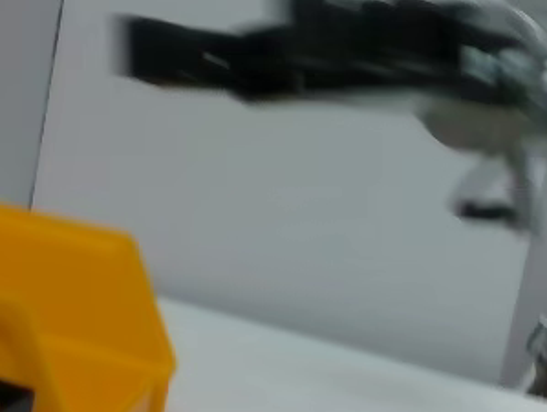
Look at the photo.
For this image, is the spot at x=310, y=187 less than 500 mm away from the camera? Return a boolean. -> False
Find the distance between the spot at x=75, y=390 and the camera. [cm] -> Approximately 55.7 cm.
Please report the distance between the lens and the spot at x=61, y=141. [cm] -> Approximately 92.7 cm.
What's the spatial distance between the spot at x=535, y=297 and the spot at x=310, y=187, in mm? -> Approximately 1995 mm.
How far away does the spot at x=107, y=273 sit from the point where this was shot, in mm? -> Approximately 557 mm.
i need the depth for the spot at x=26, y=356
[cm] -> Approximately 43.0 cm.
